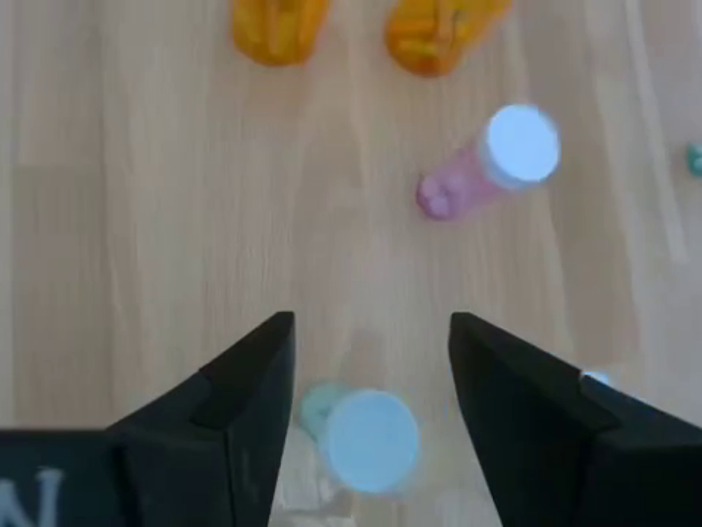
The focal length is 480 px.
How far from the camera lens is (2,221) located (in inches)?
7.95

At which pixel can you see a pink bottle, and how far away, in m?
(489, 166), 0.156 m

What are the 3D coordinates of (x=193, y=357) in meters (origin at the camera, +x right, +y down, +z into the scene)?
(-0.059, 0.035, 0.173)

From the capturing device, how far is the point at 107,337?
0.21m

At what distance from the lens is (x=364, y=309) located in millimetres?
194

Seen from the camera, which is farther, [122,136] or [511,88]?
[511,88]

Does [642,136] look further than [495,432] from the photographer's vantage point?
Yes

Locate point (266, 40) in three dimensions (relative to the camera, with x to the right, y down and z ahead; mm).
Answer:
(-34, -90, 189)

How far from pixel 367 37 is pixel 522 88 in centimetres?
12.1

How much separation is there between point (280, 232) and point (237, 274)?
24 mm

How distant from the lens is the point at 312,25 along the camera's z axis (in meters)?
0.20

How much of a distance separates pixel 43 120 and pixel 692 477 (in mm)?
259

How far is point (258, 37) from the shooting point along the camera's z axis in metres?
0.19

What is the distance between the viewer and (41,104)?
215 millimetres

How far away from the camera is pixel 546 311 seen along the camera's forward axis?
218 mm

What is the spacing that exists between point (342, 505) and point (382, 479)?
2.77 inches

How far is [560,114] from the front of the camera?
0.29 meters

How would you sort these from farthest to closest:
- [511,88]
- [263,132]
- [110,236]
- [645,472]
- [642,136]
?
1. [642,136]
2. [511,88]
3. [263,132]
4. [110,236]
5. [645,472]

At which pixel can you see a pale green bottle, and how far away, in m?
[357, 436], 0.121 m
